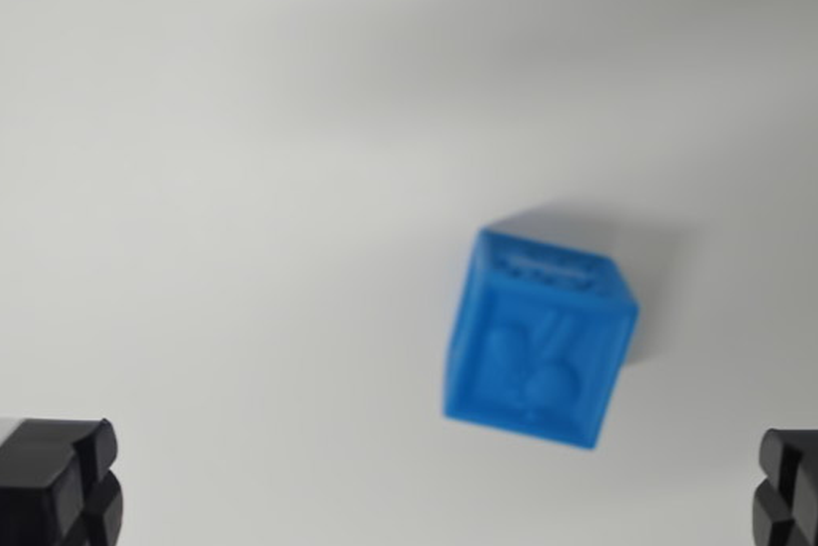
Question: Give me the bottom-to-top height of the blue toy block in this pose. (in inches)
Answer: Its top is 1.9 inches up.

